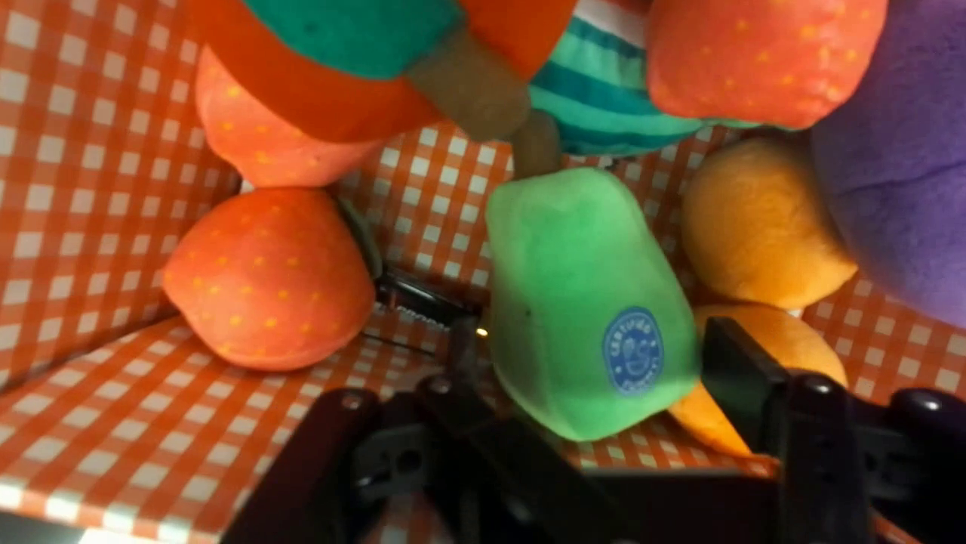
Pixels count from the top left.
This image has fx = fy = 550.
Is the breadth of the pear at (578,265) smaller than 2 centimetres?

no

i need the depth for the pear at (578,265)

Estimated at 14.7 centimetres.

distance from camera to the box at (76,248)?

Around 12.9 centimetres.

